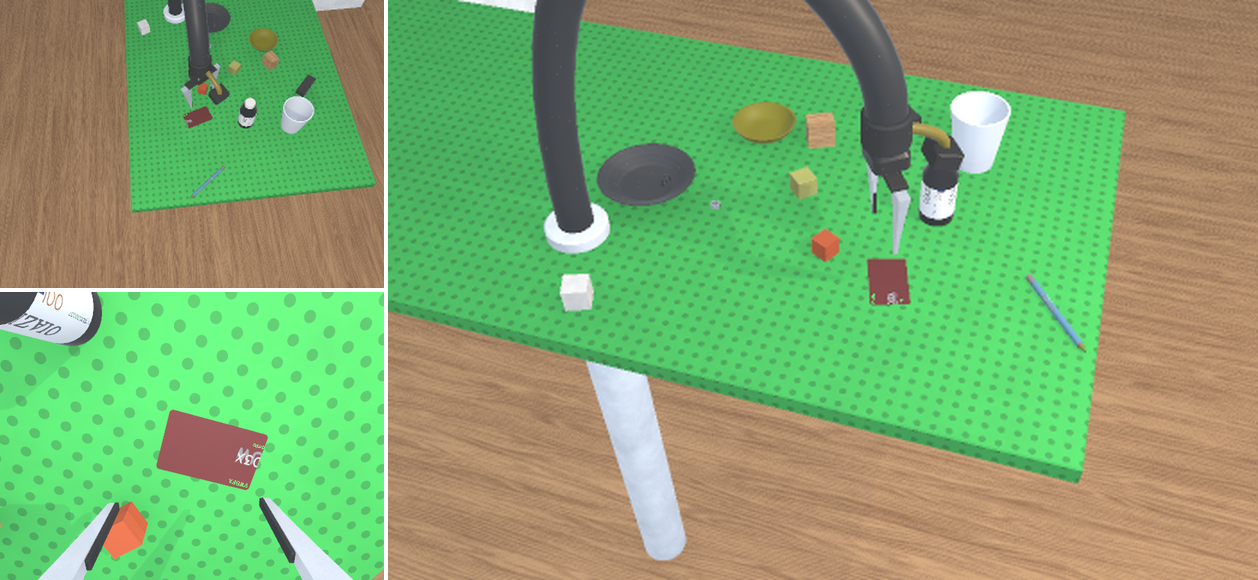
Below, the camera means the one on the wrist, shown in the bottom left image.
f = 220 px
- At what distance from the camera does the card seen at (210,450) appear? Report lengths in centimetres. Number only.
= 18.6
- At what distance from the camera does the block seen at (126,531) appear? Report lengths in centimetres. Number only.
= 17.5
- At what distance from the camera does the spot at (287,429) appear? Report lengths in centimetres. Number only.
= 18.3
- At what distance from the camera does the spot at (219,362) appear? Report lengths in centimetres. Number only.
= 16.8
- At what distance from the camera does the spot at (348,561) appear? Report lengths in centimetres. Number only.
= 22.1
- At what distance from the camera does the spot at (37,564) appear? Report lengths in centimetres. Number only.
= 21.7
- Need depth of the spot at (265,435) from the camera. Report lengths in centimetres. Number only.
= 18.4
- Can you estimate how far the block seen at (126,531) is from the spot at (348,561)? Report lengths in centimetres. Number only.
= 22.4
